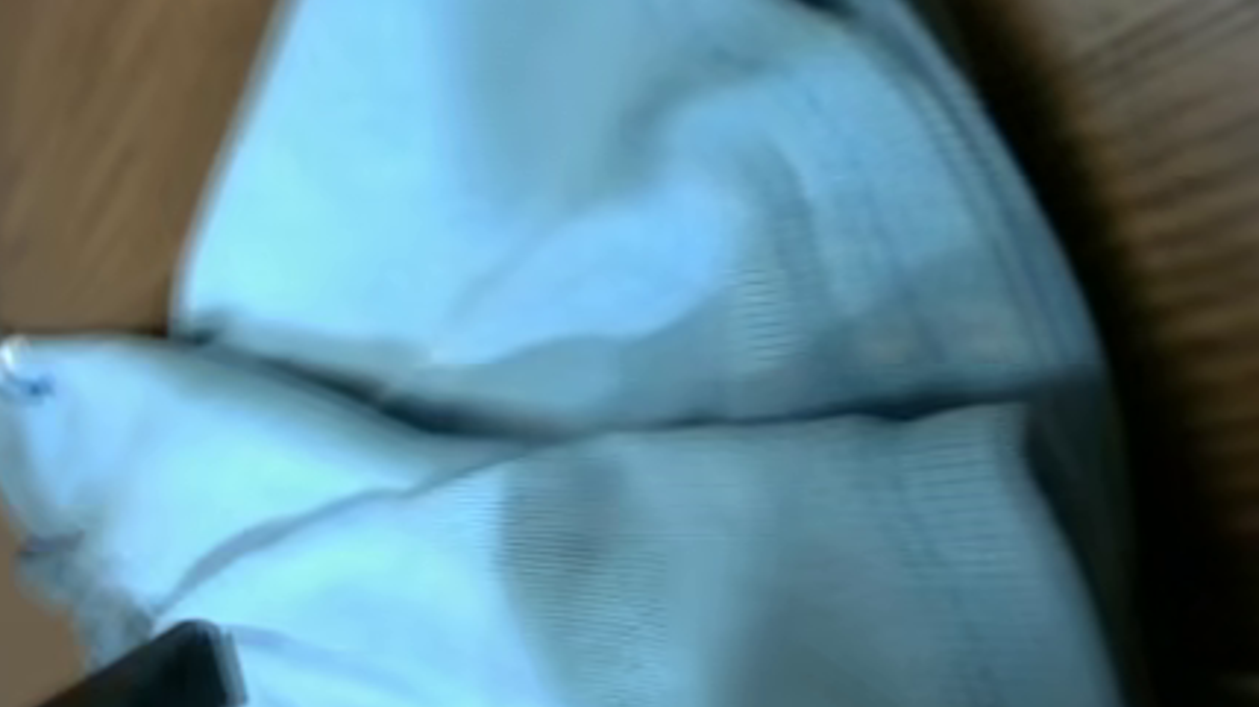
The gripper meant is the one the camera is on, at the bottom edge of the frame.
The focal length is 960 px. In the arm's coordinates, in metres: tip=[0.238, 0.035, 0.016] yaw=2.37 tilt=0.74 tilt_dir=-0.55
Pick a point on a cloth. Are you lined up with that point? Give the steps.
Cloth: at (603, 456)
Where the gripper would land if it went straight down: (678, 610)
Offset right in the image ≈ -0.018 m
Offset up in the image ≈ 0.006 m
Image right, in the arm's axes = (cos(yaw), sin(yaw)) = (cos(2.37), sin(2.37)) = (-0.717, 0.697)
Image up, in the arm's axes = (-sin(yaw), cos(yaw)) = (-0.697, -0.717)
Move = offset right × image right + offset up × image up = -0.018 × (-0.717, 0.697) + 0.006 × (-0.697, -0.717) = (0.009, -0.017) m
New position = tip + move = (0.238, 0.035) + (0.009, -0.017) = (0.247, 0.018) m
Length of the move = √(0.009² + (-0.017)²) = 0.019 m
Lined up (within 0.02 m)? 0.019 < 0.02, so yes
